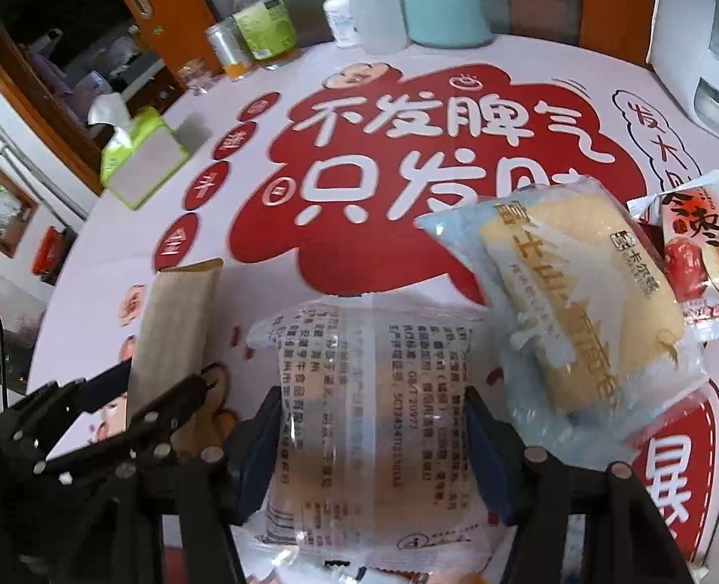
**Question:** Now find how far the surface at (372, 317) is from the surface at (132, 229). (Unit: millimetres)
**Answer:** 320 mm

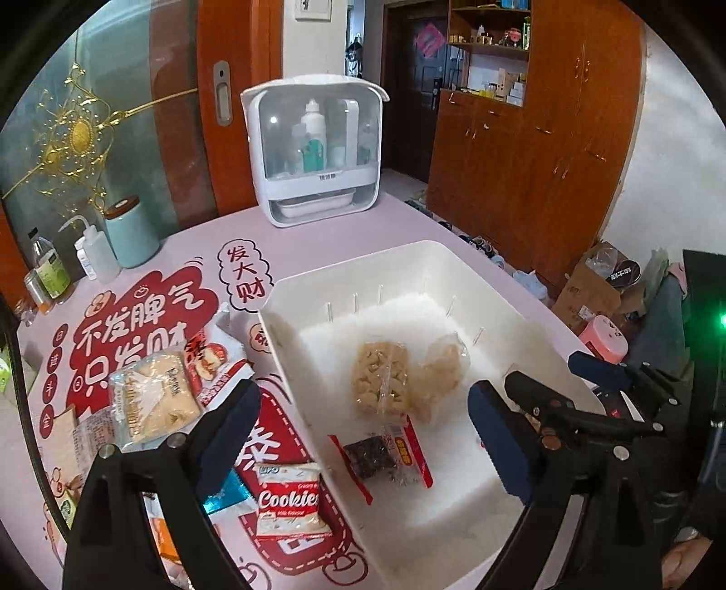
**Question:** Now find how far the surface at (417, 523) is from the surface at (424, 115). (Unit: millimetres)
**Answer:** 3095 mm

